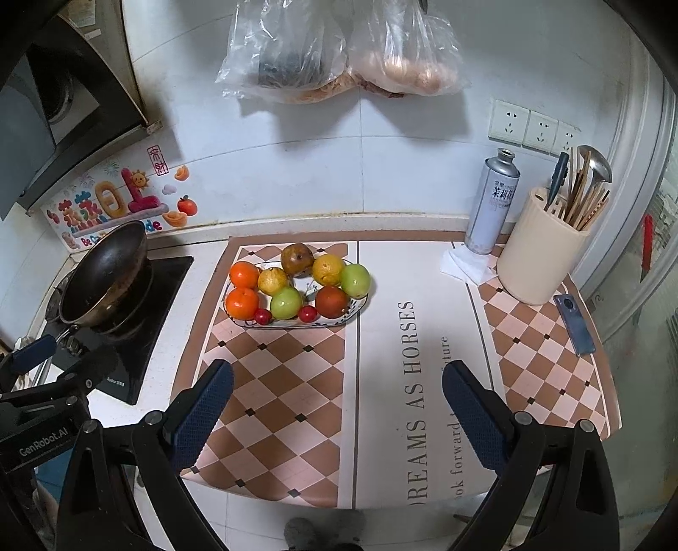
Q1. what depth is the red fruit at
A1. about 41.6 centimeters

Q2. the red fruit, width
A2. about 5.5 centimeters

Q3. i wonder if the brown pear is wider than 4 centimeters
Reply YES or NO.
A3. YES

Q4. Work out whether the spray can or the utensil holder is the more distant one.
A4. the spray can

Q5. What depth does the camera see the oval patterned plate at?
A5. about 44.0 centimeters

